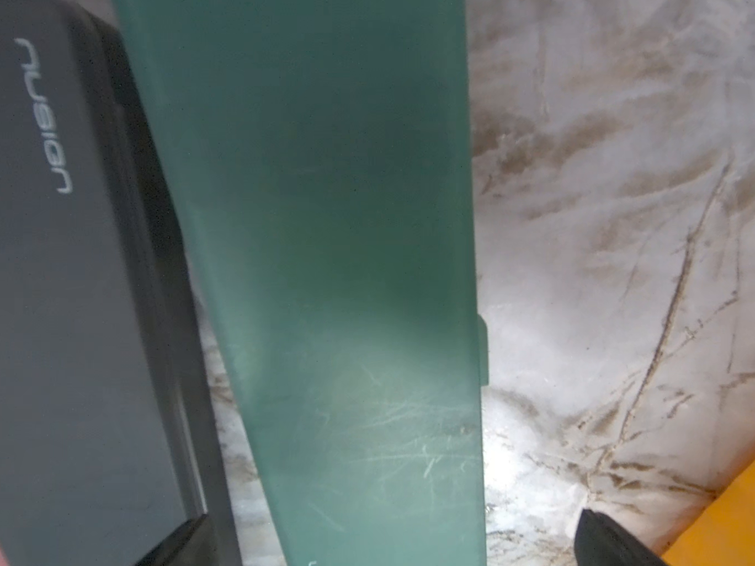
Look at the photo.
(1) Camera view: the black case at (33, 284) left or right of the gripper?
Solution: Left
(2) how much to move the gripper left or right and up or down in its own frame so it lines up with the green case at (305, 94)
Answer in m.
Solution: 0.019 meters left / 0.093 meters up
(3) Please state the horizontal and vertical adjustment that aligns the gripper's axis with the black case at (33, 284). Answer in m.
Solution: 0.090 meters left / 0.055 meters up
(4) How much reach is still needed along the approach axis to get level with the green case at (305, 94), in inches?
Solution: ~1.1 inches
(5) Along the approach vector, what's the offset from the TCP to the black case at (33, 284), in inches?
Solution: ~0.9 inches
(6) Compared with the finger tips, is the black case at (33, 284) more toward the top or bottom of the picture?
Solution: Top
